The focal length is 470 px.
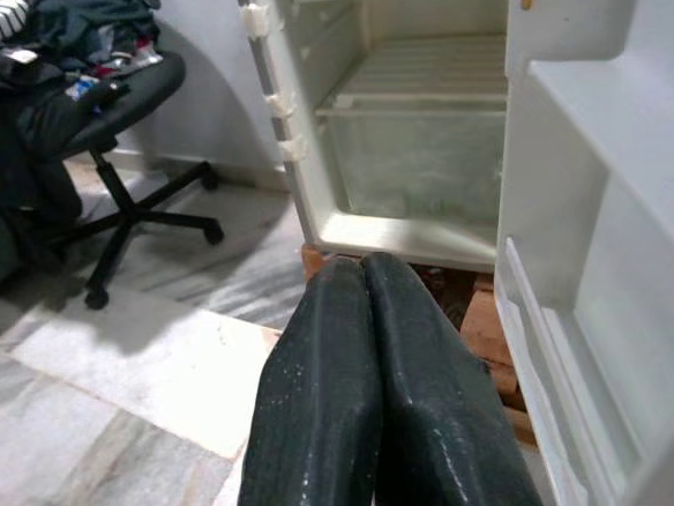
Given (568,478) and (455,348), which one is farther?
(568,478)

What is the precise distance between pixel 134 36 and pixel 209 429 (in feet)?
2.978

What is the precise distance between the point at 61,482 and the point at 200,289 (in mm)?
502

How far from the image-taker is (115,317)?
1.186 metres

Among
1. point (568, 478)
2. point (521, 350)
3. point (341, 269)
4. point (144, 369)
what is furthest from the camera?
point (144, 369)

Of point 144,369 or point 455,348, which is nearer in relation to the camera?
point 455,348

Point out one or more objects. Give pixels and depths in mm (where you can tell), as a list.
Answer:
- black office chair [144, 96]: 1063 mm
- door racks [607, 263]

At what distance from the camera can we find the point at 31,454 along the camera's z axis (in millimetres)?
933

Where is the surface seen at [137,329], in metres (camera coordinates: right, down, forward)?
(-0.487, 0.188, 1.136)

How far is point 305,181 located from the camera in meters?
0.809

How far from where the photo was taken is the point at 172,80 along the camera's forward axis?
1126mm

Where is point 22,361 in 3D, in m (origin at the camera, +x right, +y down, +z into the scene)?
(-0.773, 0.265, 1.133)

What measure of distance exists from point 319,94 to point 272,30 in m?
0.157

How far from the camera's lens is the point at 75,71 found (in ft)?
3.338

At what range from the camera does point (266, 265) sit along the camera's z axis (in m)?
1.227

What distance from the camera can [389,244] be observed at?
853mm

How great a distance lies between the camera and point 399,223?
88.0 centimetres

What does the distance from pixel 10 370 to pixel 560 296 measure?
1227mm
